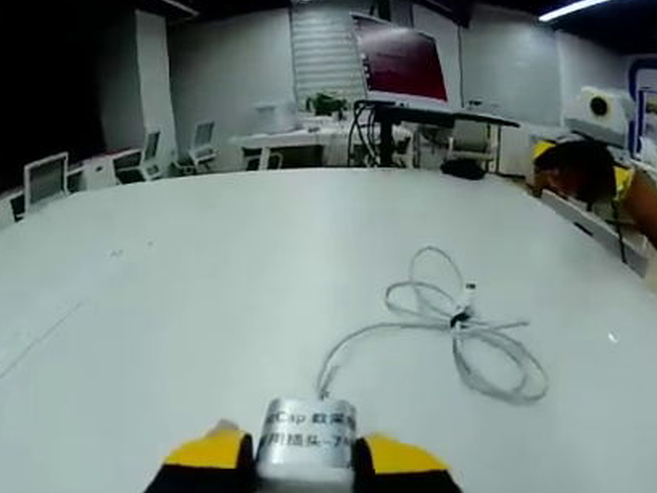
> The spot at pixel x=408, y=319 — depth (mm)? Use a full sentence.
The z-distance from the camera to the spot at pixel x=408, y=319 is 228 mm.
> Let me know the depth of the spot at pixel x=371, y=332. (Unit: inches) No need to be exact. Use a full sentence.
The z-distance from the camera to the spot at pixel x=371, y=332 is 9 in.
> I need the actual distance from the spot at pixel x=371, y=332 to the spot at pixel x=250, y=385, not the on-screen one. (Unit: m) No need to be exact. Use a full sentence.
The distance of the spot at pixel x=371, y=332 from the spot at pixel x=250, y=385 is about 0.09 m.
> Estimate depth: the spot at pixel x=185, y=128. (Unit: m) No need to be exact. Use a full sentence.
From where the picture was taken, the spot at pixel x=185, y=128 is about 4.24 m away.
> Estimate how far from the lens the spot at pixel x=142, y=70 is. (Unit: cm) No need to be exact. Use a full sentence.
In camera coordinates, the spot at pixel x=142, y=70 has a depth of 296 cm.
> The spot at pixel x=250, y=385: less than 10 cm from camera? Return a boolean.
false
